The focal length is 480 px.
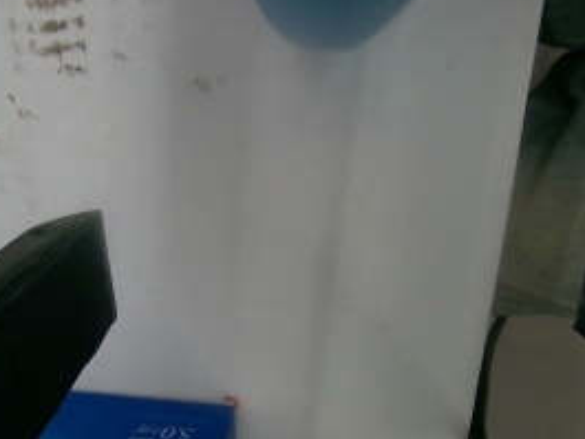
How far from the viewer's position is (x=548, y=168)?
35.9cm

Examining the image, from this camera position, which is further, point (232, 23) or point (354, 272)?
point (354, 272)

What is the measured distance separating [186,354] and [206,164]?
116 mm

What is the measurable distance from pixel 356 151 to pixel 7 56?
0.187 m

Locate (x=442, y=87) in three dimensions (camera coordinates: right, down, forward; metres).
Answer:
(0.074, -0.066, 0.235)

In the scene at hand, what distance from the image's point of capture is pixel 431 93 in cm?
23.6

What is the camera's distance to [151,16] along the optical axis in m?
0.235

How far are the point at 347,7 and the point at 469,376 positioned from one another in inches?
8.42

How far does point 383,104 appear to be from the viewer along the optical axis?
23.9 centimetres

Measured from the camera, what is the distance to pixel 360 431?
295 mm

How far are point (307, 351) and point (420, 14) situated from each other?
19.1 cm

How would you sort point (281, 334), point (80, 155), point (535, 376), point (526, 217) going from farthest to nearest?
point (535, 376)
point (526, 217)
point (281, 334)
point (80, 155)

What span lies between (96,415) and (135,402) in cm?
2.3

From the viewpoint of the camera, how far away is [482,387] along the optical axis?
0.957 feet

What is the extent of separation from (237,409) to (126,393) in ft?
0.228

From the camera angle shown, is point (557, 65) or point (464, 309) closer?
point (464, 309)

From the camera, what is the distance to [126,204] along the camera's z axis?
264mm

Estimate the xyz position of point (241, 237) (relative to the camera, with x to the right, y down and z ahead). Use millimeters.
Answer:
(-28, 10, 265)

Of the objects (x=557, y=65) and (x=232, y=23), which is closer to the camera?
(x=232, y=23)

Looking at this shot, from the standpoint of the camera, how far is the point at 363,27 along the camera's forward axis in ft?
0.754

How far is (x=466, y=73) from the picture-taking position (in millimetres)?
232

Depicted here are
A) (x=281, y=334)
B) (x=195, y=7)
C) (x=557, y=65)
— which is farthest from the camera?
(x=557, y=65)

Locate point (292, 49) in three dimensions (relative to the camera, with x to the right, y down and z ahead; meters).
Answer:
(0.000, -0.084, 0.235)
